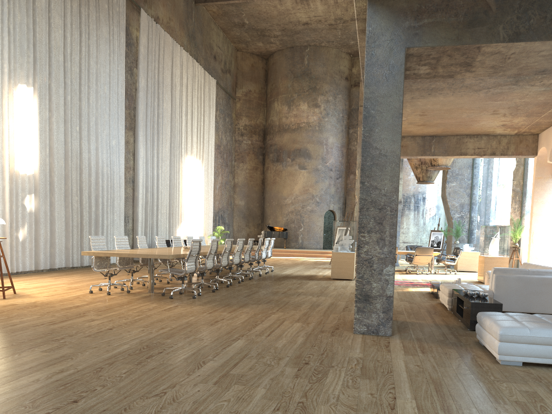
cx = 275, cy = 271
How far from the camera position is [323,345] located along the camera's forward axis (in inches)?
195

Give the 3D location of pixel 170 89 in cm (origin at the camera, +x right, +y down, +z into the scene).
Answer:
(-415, -713, 1856)

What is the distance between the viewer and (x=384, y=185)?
543cm

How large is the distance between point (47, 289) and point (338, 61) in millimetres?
22853

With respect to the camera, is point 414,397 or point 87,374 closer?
point 414,397

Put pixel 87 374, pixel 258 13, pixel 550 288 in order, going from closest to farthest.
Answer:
pixel 87 374
pixel 550 288
pixel 258 13

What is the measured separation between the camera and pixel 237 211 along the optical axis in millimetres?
27996

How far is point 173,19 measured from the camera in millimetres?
18982

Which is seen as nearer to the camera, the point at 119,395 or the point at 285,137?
the point at 119,395

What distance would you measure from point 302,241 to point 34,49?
1762cm

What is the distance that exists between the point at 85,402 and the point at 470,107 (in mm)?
9410

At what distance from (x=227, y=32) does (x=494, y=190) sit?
17150 mm

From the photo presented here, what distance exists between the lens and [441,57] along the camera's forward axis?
5.52 metres

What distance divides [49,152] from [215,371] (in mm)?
10438

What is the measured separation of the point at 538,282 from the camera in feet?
23.9

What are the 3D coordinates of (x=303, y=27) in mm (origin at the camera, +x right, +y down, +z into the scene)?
(1371, -12276, 23850)

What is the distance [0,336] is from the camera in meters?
4.97

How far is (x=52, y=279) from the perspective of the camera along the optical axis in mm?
10513

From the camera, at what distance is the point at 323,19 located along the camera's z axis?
22.9 m

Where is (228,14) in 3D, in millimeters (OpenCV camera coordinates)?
(-2256, -12283, 22662)

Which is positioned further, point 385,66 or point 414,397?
point 385,66

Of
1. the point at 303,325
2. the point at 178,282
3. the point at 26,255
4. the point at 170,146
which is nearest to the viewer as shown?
the point at 303,325

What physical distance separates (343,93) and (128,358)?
84.7 ft
